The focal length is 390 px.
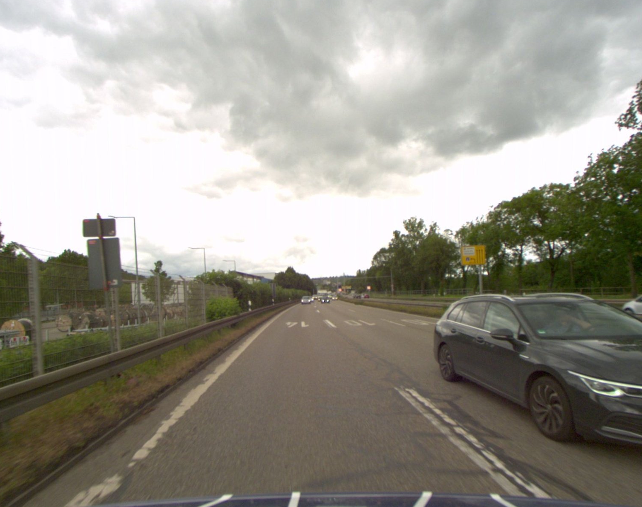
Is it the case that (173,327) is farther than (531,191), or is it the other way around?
(531,191)

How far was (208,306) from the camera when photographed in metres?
15.7

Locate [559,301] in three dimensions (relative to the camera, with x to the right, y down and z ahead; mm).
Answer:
(21112, 4545, 35823)

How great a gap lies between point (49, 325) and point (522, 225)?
5116cm

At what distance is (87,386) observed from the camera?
4.65 meters

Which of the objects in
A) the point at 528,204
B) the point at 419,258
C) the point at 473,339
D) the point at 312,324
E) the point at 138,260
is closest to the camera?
the point at 473,339

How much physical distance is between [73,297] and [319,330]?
11.8 metres

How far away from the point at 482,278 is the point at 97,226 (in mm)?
73849

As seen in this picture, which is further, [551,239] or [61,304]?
[551,239]

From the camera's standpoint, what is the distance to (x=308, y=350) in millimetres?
11017

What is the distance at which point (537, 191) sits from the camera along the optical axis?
48.9 metres

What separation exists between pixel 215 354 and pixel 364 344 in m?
4.90

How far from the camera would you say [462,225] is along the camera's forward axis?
245ft

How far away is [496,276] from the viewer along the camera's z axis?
61.7 meters

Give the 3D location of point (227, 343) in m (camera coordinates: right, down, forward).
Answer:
(-2.97, 2.86, 11.80)

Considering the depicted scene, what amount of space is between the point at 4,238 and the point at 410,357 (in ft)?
43.8

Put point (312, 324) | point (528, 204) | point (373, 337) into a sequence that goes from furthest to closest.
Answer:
point (528, 204)
point (312, 324)
point (373, 337)

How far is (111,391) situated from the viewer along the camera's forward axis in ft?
17.4

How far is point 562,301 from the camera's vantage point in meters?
35.7

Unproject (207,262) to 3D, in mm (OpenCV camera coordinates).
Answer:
(-14507, 1266, 48254)

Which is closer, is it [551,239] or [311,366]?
[311,366]

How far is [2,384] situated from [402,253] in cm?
7773

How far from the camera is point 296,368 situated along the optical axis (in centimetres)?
856
